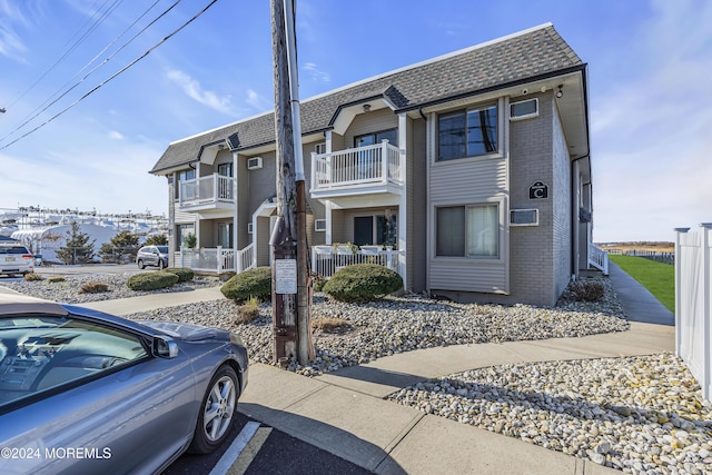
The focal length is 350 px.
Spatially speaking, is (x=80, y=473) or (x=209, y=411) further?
(x=209, y=411)

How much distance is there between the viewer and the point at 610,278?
51.8 ft

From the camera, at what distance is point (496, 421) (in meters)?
3.37

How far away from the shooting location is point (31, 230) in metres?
34.9

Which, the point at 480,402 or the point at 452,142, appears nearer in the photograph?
the point at 480,402

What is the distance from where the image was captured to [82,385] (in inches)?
80.5

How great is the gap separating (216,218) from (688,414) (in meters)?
17.6

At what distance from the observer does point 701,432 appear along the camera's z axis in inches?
123

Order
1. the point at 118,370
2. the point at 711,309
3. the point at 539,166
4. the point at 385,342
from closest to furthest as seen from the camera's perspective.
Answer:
the point at 118,370
the point at 711,309
the point at 385,342
the point at 539,166

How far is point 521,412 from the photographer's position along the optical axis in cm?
349

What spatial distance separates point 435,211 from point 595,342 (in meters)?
5.42

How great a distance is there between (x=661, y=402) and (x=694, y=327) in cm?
120

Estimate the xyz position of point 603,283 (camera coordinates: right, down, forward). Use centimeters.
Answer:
(976, 180, 1364)

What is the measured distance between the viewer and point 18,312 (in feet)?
6.53

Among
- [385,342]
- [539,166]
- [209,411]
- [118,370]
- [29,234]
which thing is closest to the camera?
[118,370]

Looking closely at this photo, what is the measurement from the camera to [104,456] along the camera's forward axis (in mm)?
1899

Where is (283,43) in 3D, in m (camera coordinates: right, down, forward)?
(-1.06, -2.82, 5.05)

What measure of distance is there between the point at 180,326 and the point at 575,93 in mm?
10670

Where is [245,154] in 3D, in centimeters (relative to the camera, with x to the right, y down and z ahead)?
(-506, -382, 1583)

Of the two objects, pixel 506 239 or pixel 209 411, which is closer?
pixel 209 411

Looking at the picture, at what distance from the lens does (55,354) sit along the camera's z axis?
7.63 feet

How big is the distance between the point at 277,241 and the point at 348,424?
251 cm

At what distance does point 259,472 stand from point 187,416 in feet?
2.37
